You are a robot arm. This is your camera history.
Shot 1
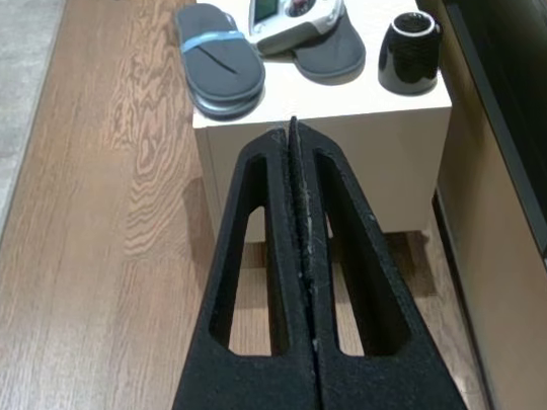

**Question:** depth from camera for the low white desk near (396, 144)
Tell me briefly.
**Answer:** The distance from the camera to the low white desk near (396, 144) is 39.7 inches.

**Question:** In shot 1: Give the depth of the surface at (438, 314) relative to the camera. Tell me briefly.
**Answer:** The distance between the lens and the surface at (438, 314) is 46.5 inches.

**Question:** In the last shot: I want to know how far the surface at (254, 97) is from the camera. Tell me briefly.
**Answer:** The estimated depth of the surface at (254, 97) from the camera is 37.3 inches.

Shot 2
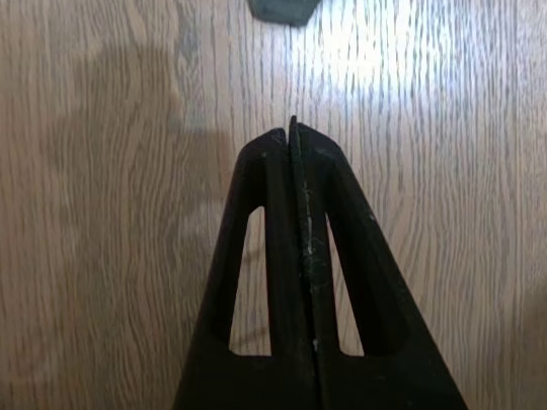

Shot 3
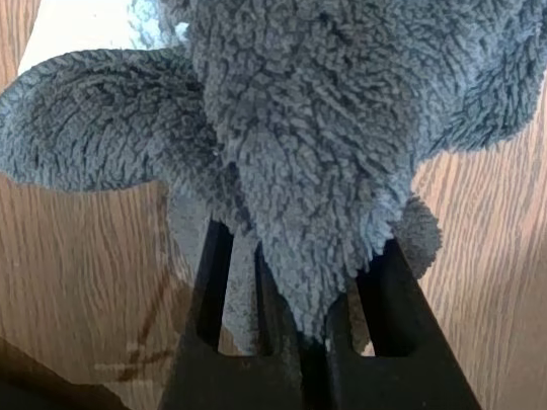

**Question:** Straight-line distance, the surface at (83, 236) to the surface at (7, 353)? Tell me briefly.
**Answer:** The 3D distance between the surface at (83, 236) and the surface at (7, 353) comes to 5.4 inches.

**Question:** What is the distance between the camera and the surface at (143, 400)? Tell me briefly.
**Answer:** Measured from the camera, the surface at (143, 400) is 22.3 inches away.

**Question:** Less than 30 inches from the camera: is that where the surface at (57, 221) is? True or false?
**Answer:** true

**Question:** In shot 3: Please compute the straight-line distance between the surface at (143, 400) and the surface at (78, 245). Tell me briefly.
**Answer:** The surface at (143, 400) and the surface at (78, 245) are 6.3 inches apart.

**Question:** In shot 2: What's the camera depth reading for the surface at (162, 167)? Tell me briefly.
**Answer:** The distance between the lens and the surface at (162, 167) is 21.1 inches.

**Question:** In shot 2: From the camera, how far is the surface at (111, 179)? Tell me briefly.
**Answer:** The surface at (111, 179) appears at a camera distance of 21.1 inches.

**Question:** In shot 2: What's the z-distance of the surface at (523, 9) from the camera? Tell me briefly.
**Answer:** The z-distance from the camera to the surface at (523, 9) is 20.5 inches.

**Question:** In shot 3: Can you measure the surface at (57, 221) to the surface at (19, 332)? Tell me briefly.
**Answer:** The straight-line distance between the surface at (57, 221) and the surface at (19, 332) is 4.4 inches.

